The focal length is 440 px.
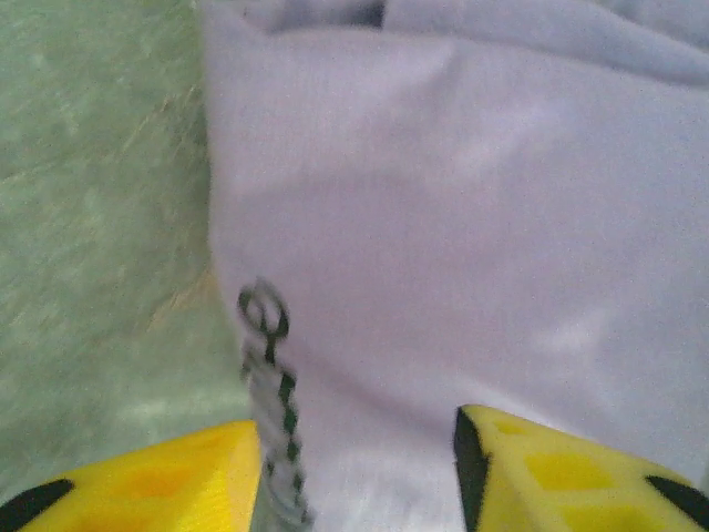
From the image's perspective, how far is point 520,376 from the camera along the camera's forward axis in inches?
7.31

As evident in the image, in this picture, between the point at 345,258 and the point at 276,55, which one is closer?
the point at 276,55

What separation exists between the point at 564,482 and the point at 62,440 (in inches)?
6.23

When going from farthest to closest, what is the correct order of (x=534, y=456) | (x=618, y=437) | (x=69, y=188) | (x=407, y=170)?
(x=618, y=437)
(x=407, y=170)
(x=69, y=188)
(x=534, y=456)

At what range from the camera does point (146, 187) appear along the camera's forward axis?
0.439ft

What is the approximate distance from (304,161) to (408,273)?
0.183 feet

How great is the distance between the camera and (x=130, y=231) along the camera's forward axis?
13.6cm

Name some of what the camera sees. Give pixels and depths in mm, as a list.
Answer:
- dark checked strip (269, 388): 161 mm

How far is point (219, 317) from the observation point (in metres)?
0.152

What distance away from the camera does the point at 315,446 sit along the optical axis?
16.7 centimetres

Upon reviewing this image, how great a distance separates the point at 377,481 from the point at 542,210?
12.6 centimetres

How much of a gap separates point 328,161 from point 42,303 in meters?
0.101

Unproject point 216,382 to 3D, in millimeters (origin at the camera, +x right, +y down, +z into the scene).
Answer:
(-48, 42, 159)

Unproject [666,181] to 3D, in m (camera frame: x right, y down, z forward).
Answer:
(0.136, -0.037, 0.185)

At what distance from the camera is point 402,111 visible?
14.5cm

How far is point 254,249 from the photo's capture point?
14.7 cm

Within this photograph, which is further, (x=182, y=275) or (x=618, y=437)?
(x=618, y=437)

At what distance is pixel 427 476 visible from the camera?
0.175 metres
